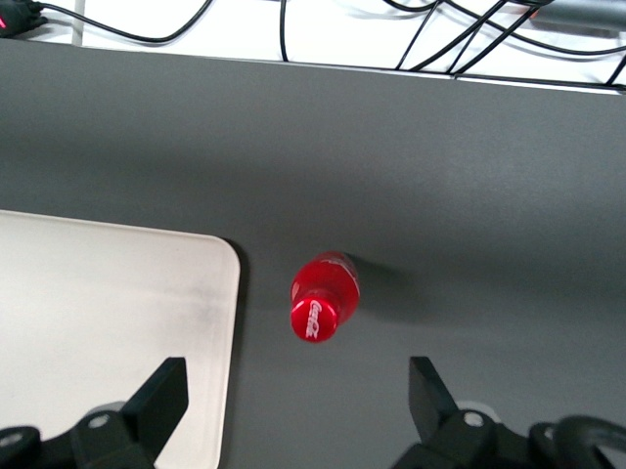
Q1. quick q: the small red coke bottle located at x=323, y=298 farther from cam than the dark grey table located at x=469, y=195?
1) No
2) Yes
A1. 1

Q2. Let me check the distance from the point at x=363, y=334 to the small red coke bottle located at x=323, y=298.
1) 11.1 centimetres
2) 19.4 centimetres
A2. 2

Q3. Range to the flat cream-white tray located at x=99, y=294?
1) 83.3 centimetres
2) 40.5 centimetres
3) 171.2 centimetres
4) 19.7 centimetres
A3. 2

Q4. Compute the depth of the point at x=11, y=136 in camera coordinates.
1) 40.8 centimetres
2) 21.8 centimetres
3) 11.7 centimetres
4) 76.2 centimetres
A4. 1

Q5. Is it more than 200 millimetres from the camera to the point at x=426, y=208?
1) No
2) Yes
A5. 2

